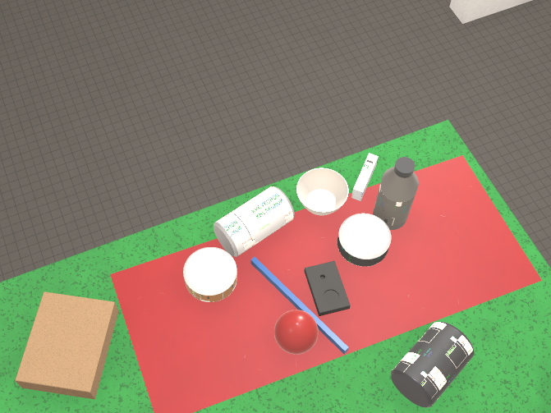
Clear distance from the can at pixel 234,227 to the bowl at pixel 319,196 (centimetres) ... 1.8 cm
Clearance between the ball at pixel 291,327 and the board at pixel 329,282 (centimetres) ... 2.5 cm
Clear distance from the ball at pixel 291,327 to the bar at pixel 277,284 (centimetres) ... 0.9 cm
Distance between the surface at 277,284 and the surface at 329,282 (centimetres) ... 8.4 cm
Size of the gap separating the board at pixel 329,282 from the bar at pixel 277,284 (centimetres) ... 0.7 cm
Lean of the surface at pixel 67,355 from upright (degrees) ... 90 degrees
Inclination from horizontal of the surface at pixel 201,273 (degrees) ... 0 degrees
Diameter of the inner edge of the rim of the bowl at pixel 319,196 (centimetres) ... 8.4 cm
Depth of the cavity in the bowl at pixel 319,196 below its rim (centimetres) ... 3.9 cm
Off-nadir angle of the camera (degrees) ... 31 degrees
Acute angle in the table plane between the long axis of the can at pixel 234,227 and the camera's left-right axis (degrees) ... 37 degrees
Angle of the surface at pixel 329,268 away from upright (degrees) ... 90 degrees
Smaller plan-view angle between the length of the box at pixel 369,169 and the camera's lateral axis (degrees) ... 67 degrees
